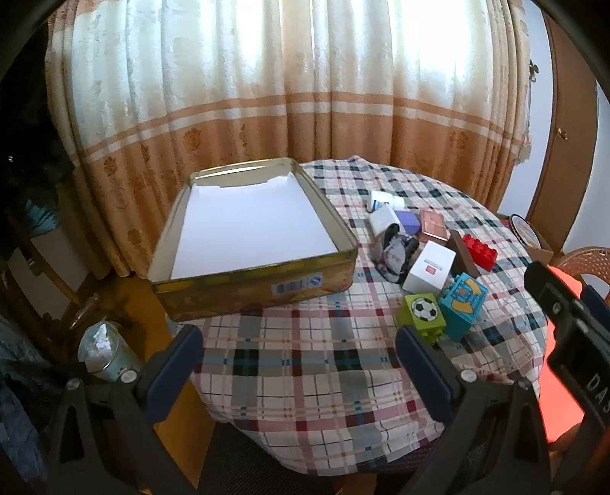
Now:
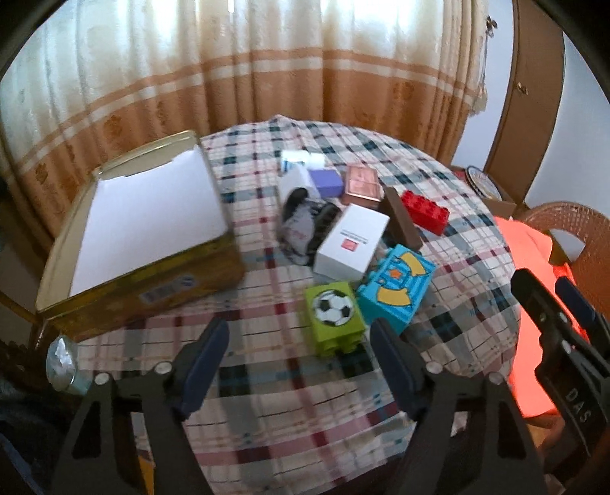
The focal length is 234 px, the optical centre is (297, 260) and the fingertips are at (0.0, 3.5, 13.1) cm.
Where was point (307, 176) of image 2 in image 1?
[395, 215]
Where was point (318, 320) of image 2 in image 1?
[416, 316]
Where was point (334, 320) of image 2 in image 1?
[426, 317]
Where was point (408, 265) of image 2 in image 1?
[470, 287]
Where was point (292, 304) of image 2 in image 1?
[388, 309]
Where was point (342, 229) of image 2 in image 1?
[425, 258]
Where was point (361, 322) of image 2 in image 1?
[443, 320]
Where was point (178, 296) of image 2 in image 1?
[301, 292]
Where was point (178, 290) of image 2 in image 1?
[304, 287]
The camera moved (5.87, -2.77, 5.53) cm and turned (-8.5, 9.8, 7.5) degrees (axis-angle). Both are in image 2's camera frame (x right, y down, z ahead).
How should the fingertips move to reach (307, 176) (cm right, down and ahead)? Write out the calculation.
Match in image 1: (395, 215)
Lens distortion: too large to triangulate
Estimated depth ~ 23.7 cm
Right of the camera ~ 1.0 cm
Down from the camera ~ -8.9 cm
From the fingertips = (right, down, depth) - fingertips = (1.0, -8.9, 23.7) - (0.0, 3.5, 13.1) = (1.0, -12.4, 10.6) cm
Would the fingertips close on that exact spot? no
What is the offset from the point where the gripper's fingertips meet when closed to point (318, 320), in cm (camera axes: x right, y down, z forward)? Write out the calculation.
Match in image 1: (416, 316)
Lens distortion: too large to triangulate
Estimated depth ~ 13.8 cm
Right of the camera = (x - centre x) * depth / focal length = (318 - 297) * 13.8 / 234 = 1.2 cm
Down from the camera = (y - centre y) * depth / focal length = (320 - 260) * 13.8 / 234 = 3.5 cm
From the fingertips = (right, down, depth) - fingertips = (1.2, 3.5, 13.8) - (0.0, 3.5, 13.1) = (1.2, 0.0, 0.7) cm
Would the fingertips close on that exact spot? maybe
